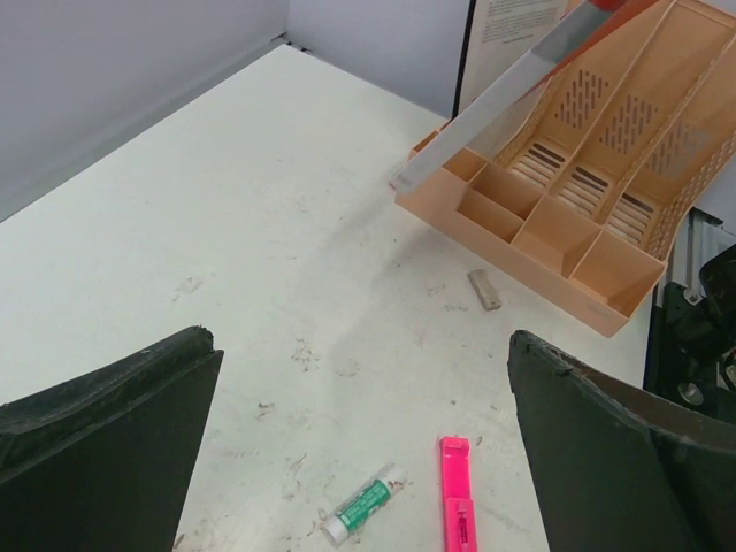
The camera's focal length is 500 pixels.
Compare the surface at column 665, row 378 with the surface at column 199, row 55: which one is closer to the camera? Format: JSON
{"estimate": "surface at column 665, row 378"}
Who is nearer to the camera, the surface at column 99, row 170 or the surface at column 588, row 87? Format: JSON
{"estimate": "surface at column 99, row 170"}
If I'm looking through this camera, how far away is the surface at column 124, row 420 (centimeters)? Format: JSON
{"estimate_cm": 9.7}
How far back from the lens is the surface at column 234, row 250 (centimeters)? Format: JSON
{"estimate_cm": 57.1}
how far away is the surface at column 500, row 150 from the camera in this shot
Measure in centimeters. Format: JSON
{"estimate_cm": 76.5}
